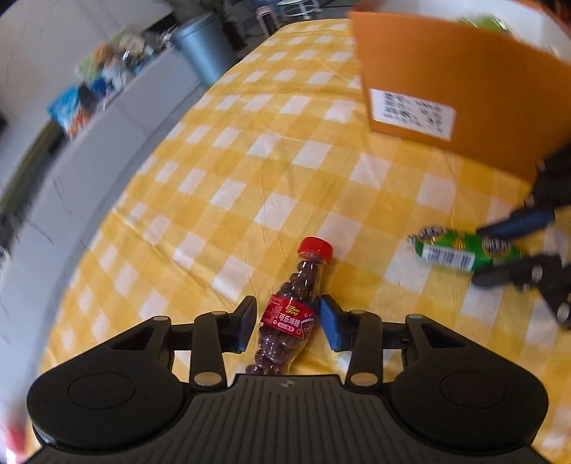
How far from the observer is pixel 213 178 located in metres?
0.228

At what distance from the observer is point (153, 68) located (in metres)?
1.024

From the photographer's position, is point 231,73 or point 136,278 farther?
point 231,73

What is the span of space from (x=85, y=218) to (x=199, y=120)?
3.726ft

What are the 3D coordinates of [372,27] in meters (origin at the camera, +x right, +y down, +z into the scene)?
(0.050, -0.126, 0.116)

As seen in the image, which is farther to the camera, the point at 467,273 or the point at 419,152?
the point at 419,152

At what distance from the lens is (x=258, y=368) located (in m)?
0.118

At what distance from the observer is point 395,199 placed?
0.163 metres

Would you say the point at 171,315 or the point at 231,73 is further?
the point at 231,73

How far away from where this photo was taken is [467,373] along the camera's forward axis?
0.173 feet

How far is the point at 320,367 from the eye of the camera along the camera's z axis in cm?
13.2

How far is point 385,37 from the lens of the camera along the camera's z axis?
0.118 m

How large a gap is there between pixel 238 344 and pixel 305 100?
0.232m

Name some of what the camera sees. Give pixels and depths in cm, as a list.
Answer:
- candy bottle (291,307): 12.5 cm
- desk (250,150): 23.0 cm

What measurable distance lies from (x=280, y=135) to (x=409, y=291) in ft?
0.552

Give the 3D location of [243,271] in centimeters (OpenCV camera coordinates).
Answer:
(-2.9, 2.1, 17.5)

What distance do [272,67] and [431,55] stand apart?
24.8 cm

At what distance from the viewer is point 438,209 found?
150 mm
